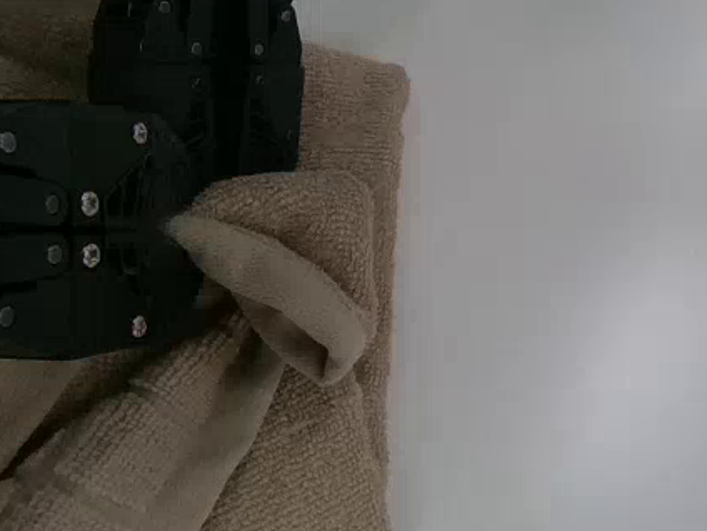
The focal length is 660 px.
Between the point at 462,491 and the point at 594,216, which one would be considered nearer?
the point at 462,491

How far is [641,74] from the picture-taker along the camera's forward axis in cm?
37.1

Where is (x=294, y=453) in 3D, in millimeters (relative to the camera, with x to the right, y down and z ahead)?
(-19, 61, 220)

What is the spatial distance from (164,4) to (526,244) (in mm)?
194

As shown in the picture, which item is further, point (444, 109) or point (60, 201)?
point (444, 109)

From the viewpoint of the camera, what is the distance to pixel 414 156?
0.965ft

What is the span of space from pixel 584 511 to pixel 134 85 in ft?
0.821

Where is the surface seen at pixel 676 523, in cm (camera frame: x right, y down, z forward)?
(15.5, 12.4, 30.6)

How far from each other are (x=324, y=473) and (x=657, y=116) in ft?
0.938

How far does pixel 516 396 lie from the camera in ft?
0.946

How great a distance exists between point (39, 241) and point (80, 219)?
0.044 feet

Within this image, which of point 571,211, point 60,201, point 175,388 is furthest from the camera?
point 571,211

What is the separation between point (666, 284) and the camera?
33.9cm

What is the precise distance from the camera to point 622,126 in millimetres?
353

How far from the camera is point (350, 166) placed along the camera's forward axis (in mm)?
274

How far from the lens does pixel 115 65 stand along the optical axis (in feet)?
0.605

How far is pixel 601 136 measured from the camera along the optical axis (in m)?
0.345

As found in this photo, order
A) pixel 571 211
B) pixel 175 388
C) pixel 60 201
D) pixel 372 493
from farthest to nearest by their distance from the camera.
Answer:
pixel 571 211 > pixel 372 493 > pixel 175 388 > pixel 60 201

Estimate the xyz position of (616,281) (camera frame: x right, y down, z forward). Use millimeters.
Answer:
(134, 8, 326)

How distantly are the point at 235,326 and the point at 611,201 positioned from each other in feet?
0.730

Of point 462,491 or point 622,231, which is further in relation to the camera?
point 622,231

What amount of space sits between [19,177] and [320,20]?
197 millimetres

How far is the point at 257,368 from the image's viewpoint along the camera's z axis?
0.689 feet
